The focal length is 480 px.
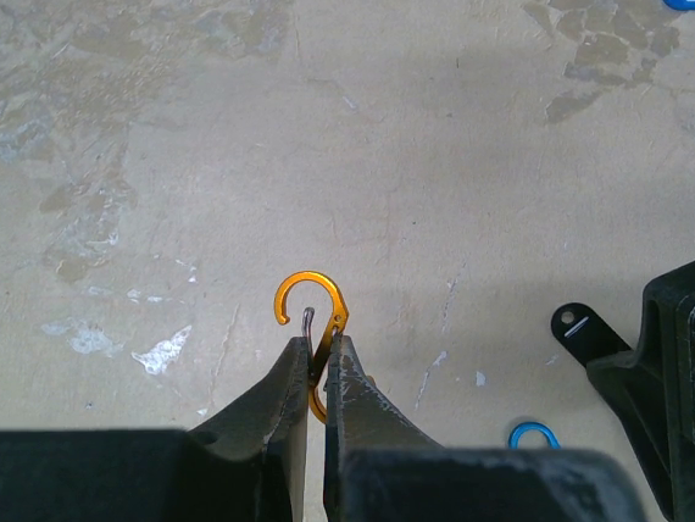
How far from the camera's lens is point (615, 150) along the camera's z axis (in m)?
0.251

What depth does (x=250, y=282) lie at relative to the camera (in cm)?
23.7

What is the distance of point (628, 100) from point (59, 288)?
31.4 cm

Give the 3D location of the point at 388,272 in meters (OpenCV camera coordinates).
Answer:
(0.021, 0.006, 0.239)

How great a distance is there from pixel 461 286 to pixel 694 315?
0.412 feet

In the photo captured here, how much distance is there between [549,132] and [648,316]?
5.82 inches

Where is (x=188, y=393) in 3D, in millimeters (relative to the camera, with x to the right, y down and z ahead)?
(-77, 64, 228)

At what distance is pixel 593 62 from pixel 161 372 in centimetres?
28.0

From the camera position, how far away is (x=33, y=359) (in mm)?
230

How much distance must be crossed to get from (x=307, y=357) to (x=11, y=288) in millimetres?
195

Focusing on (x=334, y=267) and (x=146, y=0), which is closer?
(x=334, y=267)

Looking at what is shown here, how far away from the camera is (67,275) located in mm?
236

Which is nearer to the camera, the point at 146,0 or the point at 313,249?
the point at 313,249

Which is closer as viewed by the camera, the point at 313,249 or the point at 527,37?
the point at 313,249

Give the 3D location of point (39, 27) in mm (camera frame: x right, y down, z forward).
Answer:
(-168, -127, 257)

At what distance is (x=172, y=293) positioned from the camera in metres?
0.236

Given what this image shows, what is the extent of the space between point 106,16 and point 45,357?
0.605ft

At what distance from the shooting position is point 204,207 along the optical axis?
0.797 feet

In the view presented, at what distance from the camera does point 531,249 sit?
242 millimetres

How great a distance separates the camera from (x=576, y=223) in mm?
244

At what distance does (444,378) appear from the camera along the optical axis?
23.1cm
